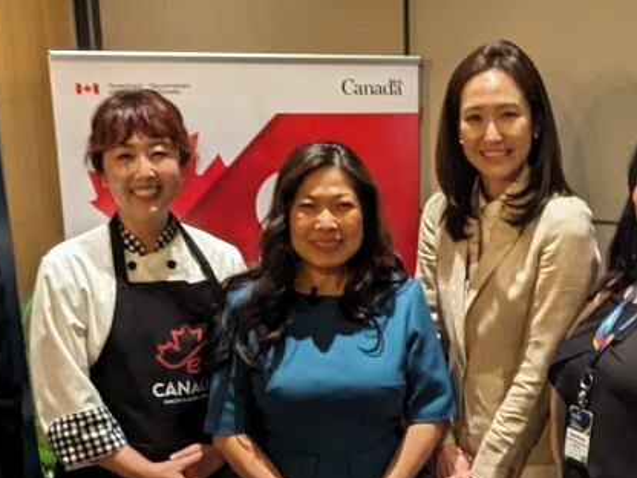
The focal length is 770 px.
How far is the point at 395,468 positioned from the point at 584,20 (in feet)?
5.06

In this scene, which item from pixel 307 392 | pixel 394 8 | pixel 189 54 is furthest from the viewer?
pixel 394 8

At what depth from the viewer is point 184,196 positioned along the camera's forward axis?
2.75m

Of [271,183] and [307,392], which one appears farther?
[271,183]

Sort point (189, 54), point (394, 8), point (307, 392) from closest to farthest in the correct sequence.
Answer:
1. point (307, 392)
2. point (189, 54)
3. point (394, 8)

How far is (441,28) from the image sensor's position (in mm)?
3084

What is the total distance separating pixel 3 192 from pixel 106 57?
652 millimetres

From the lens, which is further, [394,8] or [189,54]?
[394,8]

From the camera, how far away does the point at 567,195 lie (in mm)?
1861

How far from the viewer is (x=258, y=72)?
9.02 feet

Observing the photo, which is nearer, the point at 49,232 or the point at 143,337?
the point at 143,337

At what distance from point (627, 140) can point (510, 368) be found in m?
0.92

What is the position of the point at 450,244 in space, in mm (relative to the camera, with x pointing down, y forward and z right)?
(14, 1979, 341)

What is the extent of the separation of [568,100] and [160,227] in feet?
4.69

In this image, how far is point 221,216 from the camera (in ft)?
9.18

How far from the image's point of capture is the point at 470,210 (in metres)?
1.98

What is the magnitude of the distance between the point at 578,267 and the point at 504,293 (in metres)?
0.18

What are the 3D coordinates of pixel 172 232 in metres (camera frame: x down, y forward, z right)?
(-0.02, 1.94, -0.37)

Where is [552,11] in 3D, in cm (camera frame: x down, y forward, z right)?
(-75, 254, 77)

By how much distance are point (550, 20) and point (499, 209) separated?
987 mm

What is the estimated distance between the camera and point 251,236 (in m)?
2.85

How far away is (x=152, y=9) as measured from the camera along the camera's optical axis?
125 inches

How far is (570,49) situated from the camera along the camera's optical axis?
8.19 feet
